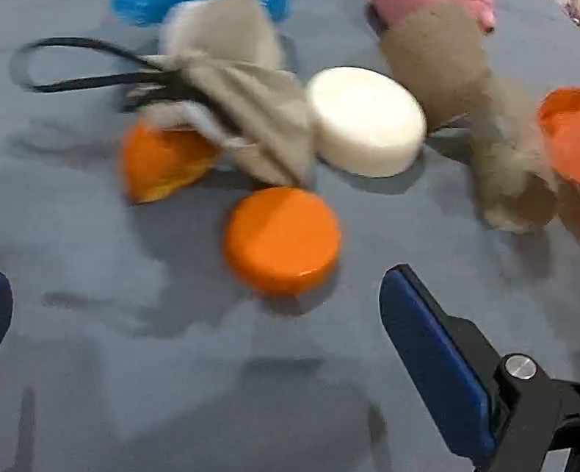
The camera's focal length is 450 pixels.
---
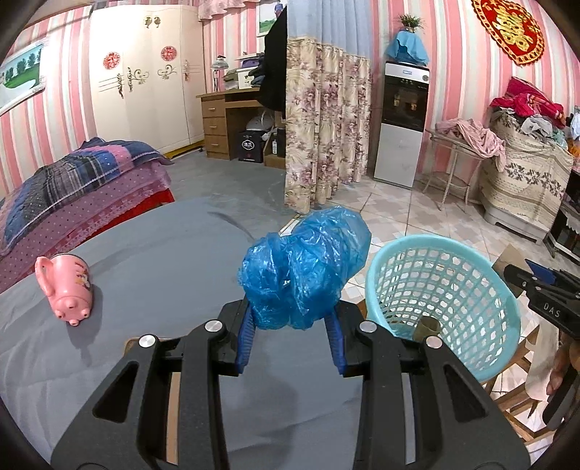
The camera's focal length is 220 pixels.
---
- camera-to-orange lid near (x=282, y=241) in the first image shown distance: 15.5 centimeters
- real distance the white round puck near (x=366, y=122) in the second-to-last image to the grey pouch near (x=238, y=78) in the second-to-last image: 7.2 centimeters
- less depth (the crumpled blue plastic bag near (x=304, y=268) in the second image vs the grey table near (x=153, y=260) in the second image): The crumpled blue plastic bag
